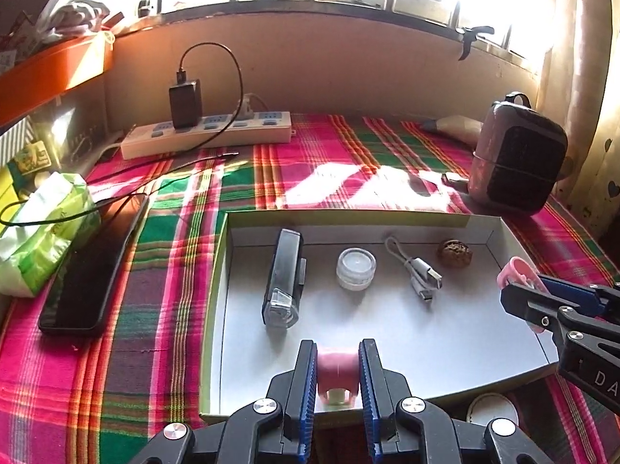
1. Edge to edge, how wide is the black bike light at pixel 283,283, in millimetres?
23 millimetres
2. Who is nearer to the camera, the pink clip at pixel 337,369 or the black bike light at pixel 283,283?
the pink clip
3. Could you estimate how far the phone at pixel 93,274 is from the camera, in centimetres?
18.0 centimetres
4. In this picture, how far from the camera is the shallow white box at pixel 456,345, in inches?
7.5 inches
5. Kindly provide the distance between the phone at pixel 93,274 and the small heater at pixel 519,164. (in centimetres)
42.8 centimetres
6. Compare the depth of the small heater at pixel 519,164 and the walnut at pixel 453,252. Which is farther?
the small heater
